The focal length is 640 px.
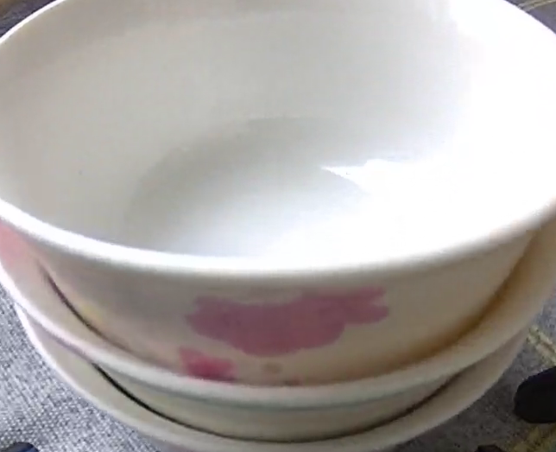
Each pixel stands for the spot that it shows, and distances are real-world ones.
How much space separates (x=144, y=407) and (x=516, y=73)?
3.66 inches

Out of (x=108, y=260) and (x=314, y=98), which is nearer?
(x=108, y=260)

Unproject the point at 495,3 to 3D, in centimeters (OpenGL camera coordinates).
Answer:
(4.5, 4.7, -12.4)

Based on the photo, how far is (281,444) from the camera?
95 millimetres

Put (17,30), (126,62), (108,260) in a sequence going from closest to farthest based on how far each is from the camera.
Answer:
(108,260), (17,30), (126,62)

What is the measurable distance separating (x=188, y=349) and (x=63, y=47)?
0.079 metres

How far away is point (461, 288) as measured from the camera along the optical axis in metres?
0.075

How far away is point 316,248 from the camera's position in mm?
138

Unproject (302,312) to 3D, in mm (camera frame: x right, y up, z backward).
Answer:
(3, -9, -70)

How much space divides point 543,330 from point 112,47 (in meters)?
0.141

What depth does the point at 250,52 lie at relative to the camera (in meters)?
0.151

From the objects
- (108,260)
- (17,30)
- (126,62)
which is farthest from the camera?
(126,62)

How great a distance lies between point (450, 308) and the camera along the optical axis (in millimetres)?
78

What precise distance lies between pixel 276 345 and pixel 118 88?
0.277ft

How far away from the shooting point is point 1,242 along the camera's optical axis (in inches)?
3.70

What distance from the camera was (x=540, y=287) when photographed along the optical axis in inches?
3.58

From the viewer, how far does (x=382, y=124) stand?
0.146m

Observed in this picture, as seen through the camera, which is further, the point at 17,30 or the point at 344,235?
the point at 344,235

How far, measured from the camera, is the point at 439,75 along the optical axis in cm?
13.7

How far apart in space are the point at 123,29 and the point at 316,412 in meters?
0.095

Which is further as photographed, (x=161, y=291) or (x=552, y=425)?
(x=552, y=425)

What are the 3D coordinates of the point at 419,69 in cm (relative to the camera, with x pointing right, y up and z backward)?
(3.2, 3.5, -14.0)

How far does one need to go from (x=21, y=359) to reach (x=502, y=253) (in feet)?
0.452
